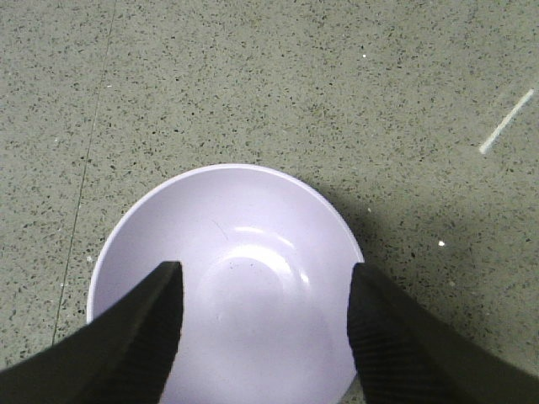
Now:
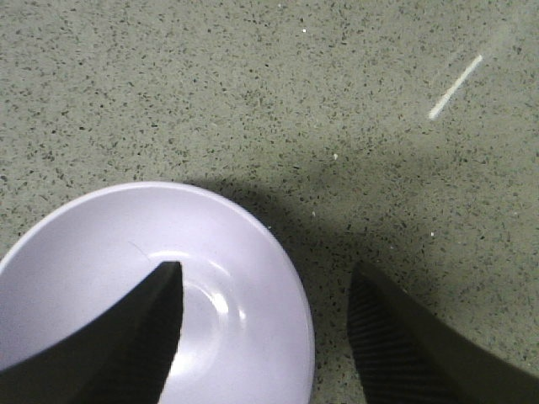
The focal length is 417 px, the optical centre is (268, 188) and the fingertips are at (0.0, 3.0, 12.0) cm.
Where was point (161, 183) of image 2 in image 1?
[245, 165]
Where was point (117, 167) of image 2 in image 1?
[203, 163]
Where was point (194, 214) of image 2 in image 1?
[269, 194]
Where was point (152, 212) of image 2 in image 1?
[234, 192]
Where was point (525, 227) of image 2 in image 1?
out of view
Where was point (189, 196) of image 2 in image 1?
[268, 178]
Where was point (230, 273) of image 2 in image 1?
[296, 250]
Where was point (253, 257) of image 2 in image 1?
[319, 235]
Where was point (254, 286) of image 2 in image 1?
[318, 259]
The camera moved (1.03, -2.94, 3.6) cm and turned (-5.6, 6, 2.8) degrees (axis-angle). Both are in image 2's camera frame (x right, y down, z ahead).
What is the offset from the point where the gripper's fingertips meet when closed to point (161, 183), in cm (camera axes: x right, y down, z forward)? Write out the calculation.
Same point in image 1: (245, 165)
Lens distortion: small
Without the rotation = (245, 165) rotated by (5.6, -6, -2.8) degrees = (198, 126)
Disparity in y = 126 - 183 = -57 px
Pixels from centre = 126 - 188 = -62 px
Depth = (focal length × move down - pixels from centre × move ahead) / disparity = (417 × (-2.94) - (-62) × 3.6) / (-57) = (-1225.98 - (-223.2)) / (-57) = -1002.78 / (-57) = 17.6 cm
Right of the camera = (x - centre x) × depth / focal length = (161 - 268) × 17.6 / 417 = -4.5 cm
Down from the camera = (y - centre y) × depth / focal length = (183 - 188) × 17.6 / 417 = -0.2 cm
Offset = (right, down, depth) - fingertips = (-4.5, -0.2, 17.6) - (0.0, 3.0, 12.0) = (-4.5, -3.2, 5.6) cm
Between the fingers? no
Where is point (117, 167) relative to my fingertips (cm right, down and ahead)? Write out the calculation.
Same point in image 1: (203, 163)
Lens distortion: small
Without the rotation = (203, 163) rotated by (5.6, -6, -2.8) degrees = (154, 125)
Disparity in y = 125 - 167 = -42 px
Pixels from centre = 125 - 188 = -63 px
Depth = (focal length × move down - pixels from centre × move ahead) / disparity = (417 × (-2.94) - (-63) × 3.6) / (-42) = (-1225.98 - (-226.8)) / (-42) = -999.18 / (-42) = 23.8 cm
Right of the camera = (x - centre x) × depth / focal length = (117 - 268) × 23.8 / 417 = -8.6 cm
Down from the camera = (y - centre y) × depth / focal length = (167 - 188) × 23.8 / 417 = -1.2 cm
Offset = (right, down, depth) - fingertips = (-8.6, -1.2, 23.8) - (0.0, 3.0, 12.0) = (-8.6, -4.2, 11.8) cm
Between the fingers? no
